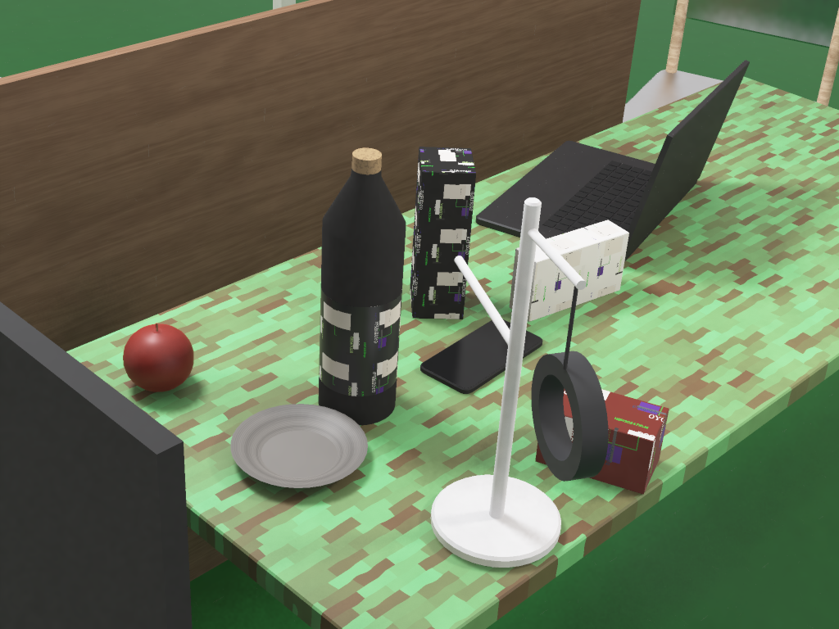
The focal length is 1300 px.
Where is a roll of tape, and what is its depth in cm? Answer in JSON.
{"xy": [583, 415], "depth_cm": 108.5}
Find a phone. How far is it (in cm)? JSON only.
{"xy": [474, 359], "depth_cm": 156.4}
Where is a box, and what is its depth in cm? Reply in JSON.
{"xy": [587, 257], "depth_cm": 166.5}
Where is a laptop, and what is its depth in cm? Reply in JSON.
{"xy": [616, 178], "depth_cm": 200.2}
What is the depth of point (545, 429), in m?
1.173
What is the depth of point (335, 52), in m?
2.014
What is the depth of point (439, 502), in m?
1.326
